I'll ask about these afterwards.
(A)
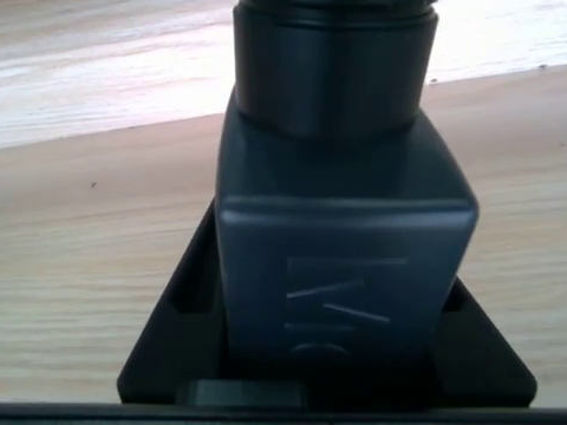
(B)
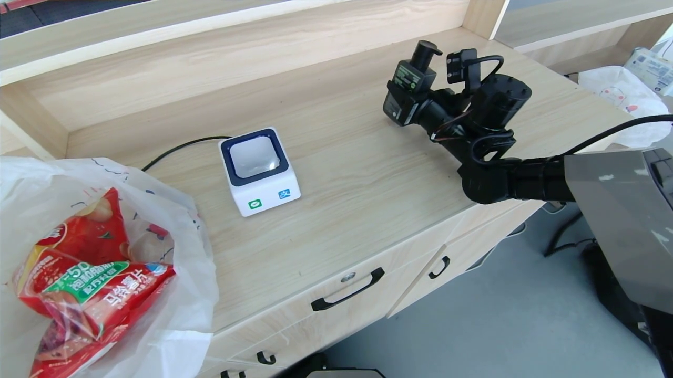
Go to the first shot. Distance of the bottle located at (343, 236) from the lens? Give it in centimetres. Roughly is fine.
6 cm

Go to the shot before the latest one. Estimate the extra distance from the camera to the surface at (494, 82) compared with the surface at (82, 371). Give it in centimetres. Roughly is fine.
15 cm

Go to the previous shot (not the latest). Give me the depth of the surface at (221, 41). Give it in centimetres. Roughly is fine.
33 cm

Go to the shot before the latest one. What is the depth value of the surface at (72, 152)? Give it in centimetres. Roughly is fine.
37 cm

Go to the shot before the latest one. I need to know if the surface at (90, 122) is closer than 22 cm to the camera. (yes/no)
No

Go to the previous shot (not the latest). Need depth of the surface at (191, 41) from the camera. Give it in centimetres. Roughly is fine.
34 cm

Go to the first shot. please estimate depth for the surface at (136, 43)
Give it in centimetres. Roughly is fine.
34 cm

